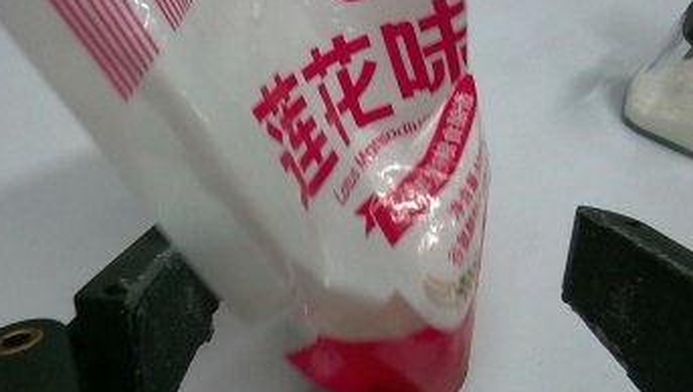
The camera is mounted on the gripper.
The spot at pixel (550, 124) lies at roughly 11.9 in from the camera.
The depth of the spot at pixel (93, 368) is 2.5 in.
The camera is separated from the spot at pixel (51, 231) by 7.4 in.
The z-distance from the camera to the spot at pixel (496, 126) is 11.4 in.
